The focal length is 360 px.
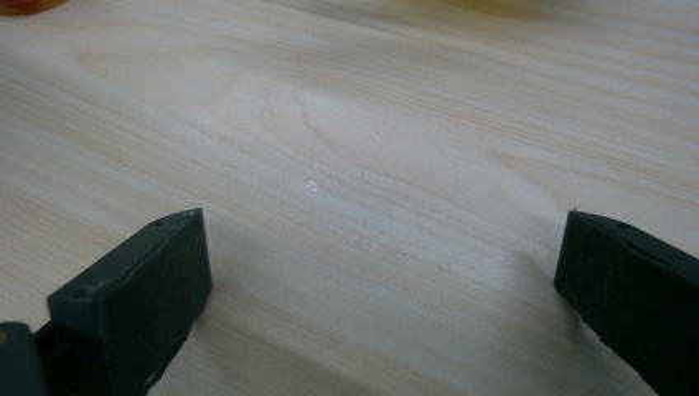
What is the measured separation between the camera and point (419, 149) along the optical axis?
0.381 ft

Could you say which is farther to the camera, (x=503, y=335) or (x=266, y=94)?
(x=266, y=94)

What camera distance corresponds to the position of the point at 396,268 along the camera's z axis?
9.8 centimetres

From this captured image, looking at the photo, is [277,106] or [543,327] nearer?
[543,327]

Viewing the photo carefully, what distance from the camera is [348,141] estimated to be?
4.63 inches

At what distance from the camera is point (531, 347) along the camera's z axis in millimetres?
89

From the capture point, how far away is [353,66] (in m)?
0.133

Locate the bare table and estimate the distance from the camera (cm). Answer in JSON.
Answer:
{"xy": [371, 124], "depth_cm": 12.1}

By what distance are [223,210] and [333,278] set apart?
0.039 meters

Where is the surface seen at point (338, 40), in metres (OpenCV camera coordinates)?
(-0.004, -0.061, 0.140)

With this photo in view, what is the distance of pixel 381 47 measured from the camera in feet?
0.453

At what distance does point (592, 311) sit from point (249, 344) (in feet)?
0.258

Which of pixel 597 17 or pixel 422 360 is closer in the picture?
pixel 422 360

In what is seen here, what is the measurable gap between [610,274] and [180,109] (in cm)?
13.1

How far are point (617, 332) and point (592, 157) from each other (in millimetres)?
65

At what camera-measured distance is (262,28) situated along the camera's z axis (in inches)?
5.65

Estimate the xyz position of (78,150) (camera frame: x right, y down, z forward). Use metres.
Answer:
(-0.089, -0.015, 0.117)

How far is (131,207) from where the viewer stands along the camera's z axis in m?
0.107
